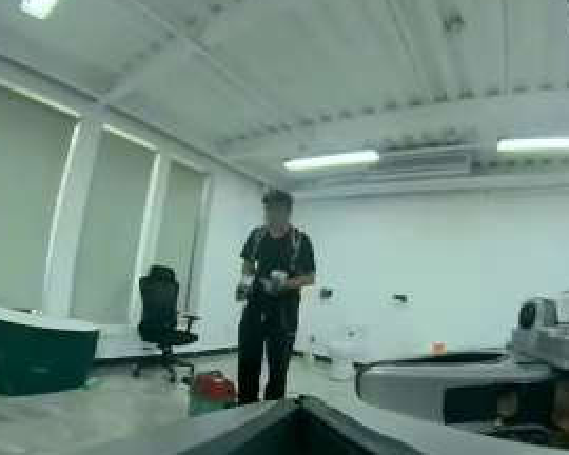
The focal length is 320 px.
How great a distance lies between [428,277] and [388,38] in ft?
9.83

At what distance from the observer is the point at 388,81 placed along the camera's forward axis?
8.933ft

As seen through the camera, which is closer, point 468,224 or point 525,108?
point 525,108

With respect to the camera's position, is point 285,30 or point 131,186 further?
point 131,186

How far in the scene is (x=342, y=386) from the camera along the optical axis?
11.590 feet

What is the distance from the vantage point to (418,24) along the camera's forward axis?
2038mm

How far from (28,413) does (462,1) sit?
4146 mm

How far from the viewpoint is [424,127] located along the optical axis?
2.97 meters

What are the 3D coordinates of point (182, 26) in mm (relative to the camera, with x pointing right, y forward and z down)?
(-809, 2233, -1609)

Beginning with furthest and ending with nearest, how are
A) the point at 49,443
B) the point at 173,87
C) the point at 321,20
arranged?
the point at 173,87 → the point at 321,20 → the point at 49,443

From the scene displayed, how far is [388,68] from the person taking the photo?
8.430ft

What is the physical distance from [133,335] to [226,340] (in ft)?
4.76

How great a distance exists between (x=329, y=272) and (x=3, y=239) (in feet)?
13.46

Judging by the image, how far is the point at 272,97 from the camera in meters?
3.18

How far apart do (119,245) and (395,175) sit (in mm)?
3489

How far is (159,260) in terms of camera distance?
3705 millimetres

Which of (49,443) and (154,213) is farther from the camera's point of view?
(154,213)

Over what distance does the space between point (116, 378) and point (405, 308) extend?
360.0 centimetres

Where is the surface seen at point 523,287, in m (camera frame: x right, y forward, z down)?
(2.976, 3.365, 0.731)

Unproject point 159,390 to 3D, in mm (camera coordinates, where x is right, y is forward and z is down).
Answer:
(-1175, 2647, 1526)

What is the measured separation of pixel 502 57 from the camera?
214.8 centimetres

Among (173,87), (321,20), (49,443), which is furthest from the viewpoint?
(173,87)

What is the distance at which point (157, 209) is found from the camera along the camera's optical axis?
369.0 cm
